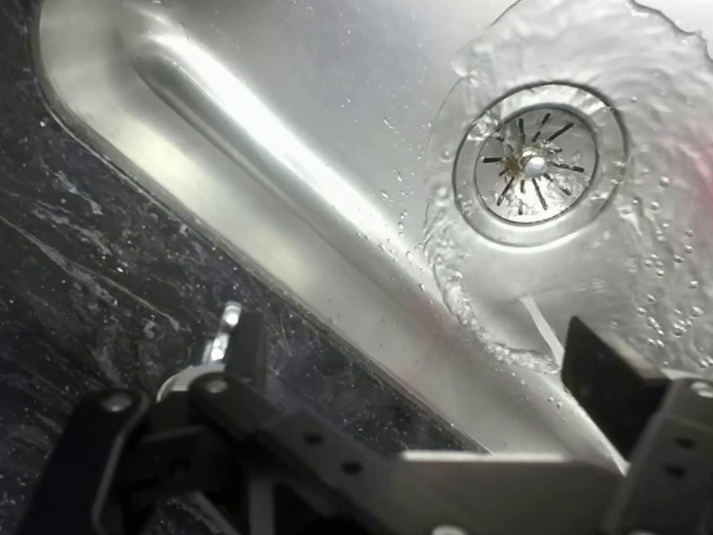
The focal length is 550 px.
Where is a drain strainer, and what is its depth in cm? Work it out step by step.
Pixel: (539, 162)
Opposite edges: (454, 180), (626, 148)
Span in pixels = sqrt((626 - 454)^2 + (180 - 148)^2) = 175 px
Actual span: about 11.1 cm
Depth = focal length * actual span / span in pixels = 550 * 11.1 / 175 = 34.9 cm
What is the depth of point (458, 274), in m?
0.399
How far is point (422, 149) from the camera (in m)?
0.362
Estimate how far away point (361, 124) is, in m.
0.353
